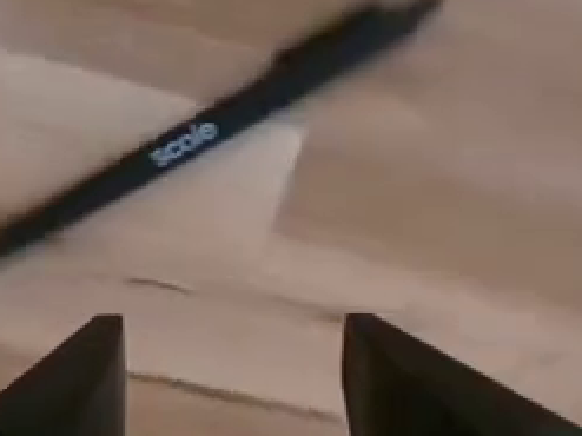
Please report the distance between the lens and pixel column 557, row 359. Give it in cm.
25.7 cm
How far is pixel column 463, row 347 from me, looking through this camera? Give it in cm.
25.0 cm
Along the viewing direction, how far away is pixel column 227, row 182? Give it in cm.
21.3 cm
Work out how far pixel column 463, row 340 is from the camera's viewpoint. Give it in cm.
24.8 cm
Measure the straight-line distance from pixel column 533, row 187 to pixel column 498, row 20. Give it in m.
0.050 m
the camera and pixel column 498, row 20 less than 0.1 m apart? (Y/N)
N
